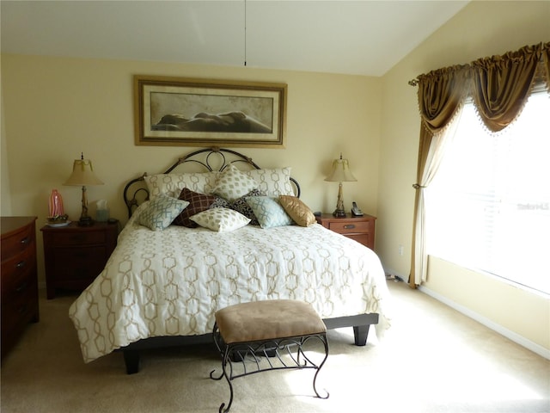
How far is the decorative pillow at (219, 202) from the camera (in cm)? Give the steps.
Opposite edges: (210, 205), (229, 205)
Actual span ≈ 18.4 cm
Span in pixels = 229 - 210 = 19 px
Focal length ≈ 390 px
Depth = focal length · actual span / span in pixels = 390 · 18.4 / 19 = 377.7 cm
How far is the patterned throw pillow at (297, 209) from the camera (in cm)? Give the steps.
Opposite edges: (283, 195), (309, 226)
Actual span ≈ 37.4 cm
Span in pixels = √((309 - 283)² + (226 - 195)²) = 40 px
Depth = focal length · actual span / span in pixels = 390 · 37.4 / 40 = 364.6 cm
